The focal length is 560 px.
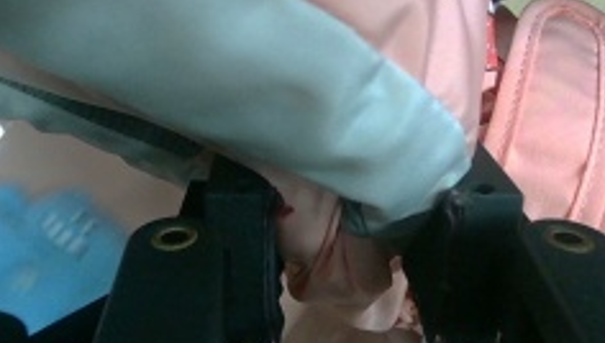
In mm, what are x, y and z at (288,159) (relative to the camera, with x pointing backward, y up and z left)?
(-75, 2, 2)

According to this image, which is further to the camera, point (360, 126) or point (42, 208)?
point (42, 208)

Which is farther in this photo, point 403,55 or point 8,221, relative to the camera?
point 8,221

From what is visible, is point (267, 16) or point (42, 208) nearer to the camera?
point (267, 16)

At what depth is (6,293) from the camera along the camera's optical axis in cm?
22.9

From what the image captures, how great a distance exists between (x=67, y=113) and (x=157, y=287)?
0.044 m

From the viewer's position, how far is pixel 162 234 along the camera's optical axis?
0.248 feet

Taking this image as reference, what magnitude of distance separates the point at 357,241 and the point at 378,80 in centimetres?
3.2

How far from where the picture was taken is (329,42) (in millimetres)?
63

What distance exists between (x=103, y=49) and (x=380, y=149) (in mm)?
36

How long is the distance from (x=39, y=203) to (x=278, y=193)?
203 mm

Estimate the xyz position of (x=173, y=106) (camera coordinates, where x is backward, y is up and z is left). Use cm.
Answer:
(-6.8, 0.8, 1.6)

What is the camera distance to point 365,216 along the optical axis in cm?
8.5

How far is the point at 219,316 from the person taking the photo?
0.061 metres

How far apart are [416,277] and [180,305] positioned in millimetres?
41

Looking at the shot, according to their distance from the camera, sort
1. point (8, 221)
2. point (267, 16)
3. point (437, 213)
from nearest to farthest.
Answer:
point (267, 16)
point (437, 213)
point (8, 221)

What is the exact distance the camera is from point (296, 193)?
85 millimetres

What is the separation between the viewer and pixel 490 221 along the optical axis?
7.7 centimetres

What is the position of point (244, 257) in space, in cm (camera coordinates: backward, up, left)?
(-8.2, -1.2, 0.8)

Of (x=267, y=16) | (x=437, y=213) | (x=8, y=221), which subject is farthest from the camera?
(x=8, y=221)

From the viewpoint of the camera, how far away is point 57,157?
0.868ft

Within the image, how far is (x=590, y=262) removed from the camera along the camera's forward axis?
0.230 ft

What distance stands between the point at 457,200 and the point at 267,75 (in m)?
0.032
